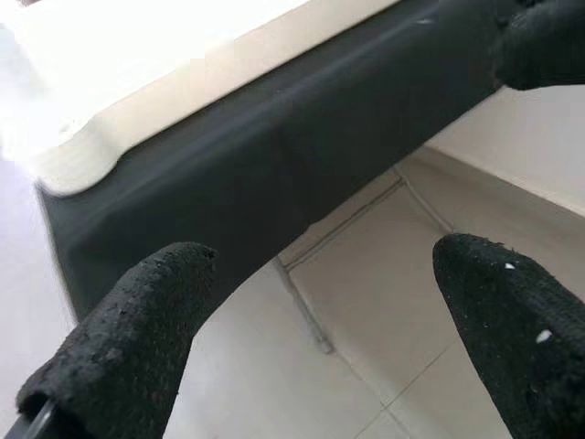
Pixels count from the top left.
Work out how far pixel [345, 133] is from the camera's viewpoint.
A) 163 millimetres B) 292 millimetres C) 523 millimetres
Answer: B
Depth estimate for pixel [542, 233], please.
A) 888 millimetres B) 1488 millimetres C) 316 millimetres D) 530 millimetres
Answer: A
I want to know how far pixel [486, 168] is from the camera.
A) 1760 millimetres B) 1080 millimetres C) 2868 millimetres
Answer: B
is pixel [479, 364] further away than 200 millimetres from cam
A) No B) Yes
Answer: A
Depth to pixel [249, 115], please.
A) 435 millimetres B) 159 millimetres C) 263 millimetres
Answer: C
